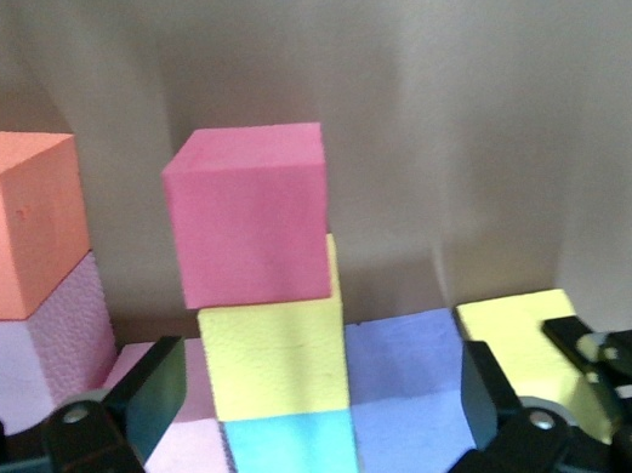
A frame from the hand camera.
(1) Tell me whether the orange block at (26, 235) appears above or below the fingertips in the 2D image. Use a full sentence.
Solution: In the 2D image, the orange block at (26, 235) is above the fingertips.
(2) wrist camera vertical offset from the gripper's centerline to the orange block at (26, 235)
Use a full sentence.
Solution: Seen from the wrist camera, the orange block at (26, 235) sits off the gripper axis vertically, at 4.1 cm up.
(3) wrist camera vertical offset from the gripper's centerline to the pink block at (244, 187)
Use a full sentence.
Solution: Seen from the wrist camera, the pink block at (244, 187) sits off the gripper axis vertically, at 6.2 cm up.
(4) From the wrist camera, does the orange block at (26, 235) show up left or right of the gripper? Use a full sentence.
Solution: In this image, the orange block at (26, 235) sits on the gripper's left.
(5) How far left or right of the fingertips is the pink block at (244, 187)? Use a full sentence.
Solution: The left/right displacement of the pink block at (244, 187) relative to the tool tip is 2.8 cm to the left.
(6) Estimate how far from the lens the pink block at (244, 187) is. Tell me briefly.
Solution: The pink block at (244, 187) sits 16.3 cm from the camera.
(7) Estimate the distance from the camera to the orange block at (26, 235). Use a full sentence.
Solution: The orange block at (26, 235) lies at roughly 18.2 cm from the camera.
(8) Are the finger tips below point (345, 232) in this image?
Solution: Yes.
